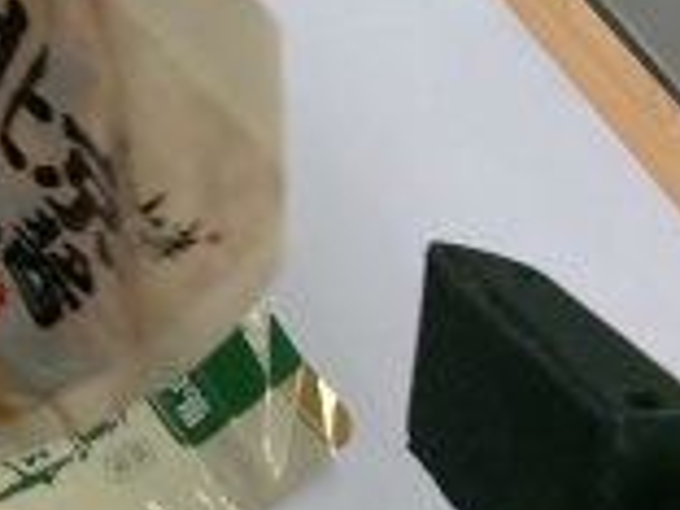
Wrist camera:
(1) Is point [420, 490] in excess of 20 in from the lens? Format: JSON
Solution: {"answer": false}
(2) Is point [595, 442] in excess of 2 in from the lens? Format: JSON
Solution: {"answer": true}
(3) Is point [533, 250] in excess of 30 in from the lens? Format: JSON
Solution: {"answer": false}
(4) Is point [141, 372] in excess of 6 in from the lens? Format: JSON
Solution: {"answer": false}
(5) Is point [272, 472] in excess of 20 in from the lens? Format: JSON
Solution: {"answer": false}
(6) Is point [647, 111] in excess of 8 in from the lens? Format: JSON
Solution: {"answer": true}
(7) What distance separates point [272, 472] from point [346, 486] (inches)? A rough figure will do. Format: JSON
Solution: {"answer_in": 1}
